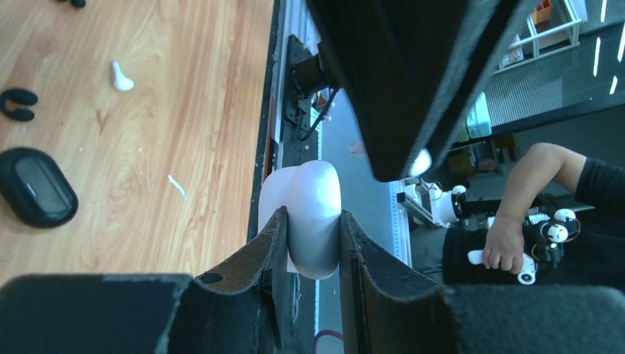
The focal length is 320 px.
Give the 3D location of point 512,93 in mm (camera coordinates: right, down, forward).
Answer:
(2432, -1086, 3953)

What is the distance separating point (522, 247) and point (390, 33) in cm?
75.0

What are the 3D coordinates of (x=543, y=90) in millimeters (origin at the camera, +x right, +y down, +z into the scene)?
(2699, -1075, 3777)

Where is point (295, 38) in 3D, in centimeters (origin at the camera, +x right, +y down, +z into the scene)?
(-4.6, -28.2, 63.3)

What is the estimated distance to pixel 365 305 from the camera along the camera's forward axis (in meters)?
0.075

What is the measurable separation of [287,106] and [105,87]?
294 millimetres

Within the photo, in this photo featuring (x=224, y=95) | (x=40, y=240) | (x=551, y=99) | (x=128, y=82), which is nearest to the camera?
(x=40, y=240)

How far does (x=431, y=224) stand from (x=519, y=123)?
3.557 metres

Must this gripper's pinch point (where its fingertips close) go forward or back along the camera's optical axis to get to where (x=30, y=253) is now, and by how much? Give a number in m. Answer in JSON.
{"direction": "forward", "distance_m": 0.096}

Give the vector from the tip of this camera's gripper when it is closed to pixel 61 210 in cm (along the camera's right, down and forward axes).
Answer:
(-20.2, 0.7, 10.0)

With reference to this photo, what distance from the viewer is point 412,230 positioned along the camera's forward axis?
3.367ft

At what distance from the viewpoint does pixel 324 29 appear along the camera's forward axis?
10.9cm

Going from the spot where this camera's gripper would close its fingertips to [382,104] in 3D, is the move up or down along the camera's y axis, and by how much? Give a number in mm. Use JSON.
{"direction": "up", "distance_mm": 44}

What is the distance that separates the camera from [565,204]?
743mm

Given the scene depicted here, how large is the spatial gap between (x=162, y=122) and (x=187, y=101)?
5.0 cm

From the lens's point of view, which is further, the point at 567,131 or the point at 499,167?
the point at 499,167

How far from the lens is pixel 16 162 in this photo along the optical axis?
0.233 meters

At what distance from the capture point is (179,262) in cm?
34.4

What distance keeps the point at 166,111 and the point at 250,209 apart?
165mm

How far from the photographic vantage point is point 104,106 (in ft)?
1.034

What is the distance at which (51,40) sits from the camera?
28.9cm

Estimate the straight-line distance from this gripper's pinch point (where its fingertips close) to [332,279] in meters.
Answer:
0.450

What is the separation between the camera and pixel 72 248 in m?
0.268

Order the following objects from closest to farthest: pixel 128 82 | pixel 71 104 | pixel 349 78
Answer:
pixel 349 78, pixel 71 104, pixel 128 82

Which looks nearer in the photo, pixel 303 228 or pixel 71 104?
pixel 303 228

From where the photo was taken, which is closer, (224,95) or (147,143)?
(147,143)

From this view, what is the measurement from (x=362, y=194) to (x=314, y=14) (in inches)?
25.67
